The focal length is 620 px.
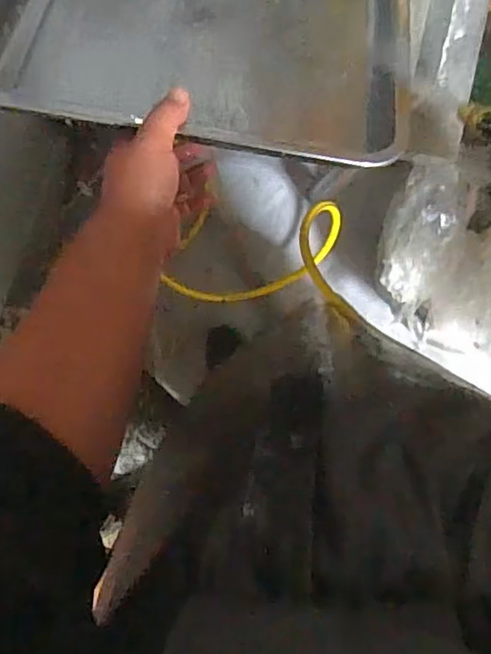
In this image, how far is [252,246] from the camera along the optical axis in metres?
1.373

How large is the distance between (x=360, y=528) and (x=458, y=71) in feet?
1.529

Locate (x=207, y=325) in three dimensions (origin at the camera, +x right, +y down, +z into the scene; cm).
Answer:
(-8.6, -0.8, 137.7)

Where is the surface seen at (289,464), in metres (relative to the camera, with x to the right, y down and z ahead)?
(0.021, 0.066, 0.315)

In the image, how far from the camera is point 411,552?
0.285 metres

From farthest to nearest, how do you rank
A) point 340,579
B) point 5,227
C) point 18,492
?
1. point 5,227
2. point 18,492
3. point 340,579

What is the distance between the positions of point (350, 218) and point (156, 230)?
0.961m

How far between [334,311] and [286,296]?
479mm

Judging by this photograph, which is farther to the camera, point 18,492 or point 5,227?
point 5,227

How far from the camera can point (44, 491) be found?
1.083 ft

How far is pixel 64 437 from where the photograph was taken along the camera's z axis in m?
0.351

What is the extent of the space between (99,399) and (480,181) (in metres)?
0.914

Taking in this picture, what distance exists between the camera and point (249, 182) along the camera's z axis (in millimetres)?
1310

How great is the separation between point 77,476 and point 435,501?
18.3 cm

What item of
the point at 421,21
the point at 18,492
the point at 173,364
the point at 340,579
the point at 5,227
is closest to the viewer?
the point at 340,579

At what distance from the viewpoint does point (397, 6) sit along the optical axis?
0.568m

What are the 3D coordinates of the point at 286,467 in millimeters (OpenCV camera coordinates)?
(20, 67, 314)

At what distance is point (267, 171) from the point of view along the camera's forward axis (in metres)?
1.301

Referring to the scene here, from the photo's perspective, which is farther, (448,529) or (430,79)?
(430,79)

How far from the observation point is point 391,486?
0.306 m

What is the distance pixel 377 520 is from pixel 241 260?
1.111 m

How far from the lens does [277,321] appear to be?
4.424ft

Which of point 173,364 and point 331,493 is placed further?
point 173,364
